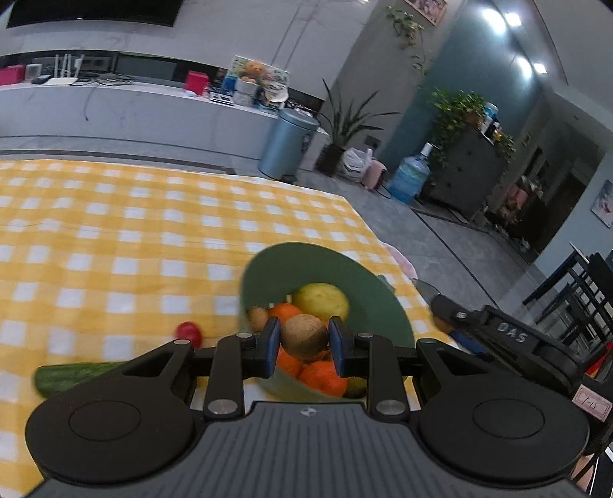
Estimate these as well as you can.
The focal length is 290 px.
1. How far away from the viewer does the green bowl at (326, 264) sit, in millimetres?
360
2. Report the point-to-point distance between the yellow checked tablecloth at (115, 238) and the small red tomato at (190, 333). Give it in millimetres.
182
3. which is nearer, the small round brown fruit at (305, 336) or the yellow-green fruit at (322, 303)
small round brown fruit
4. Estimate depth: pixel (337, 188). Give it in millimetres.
2004
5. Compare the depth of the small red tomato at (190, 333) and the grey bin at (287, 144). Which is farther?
grey bin
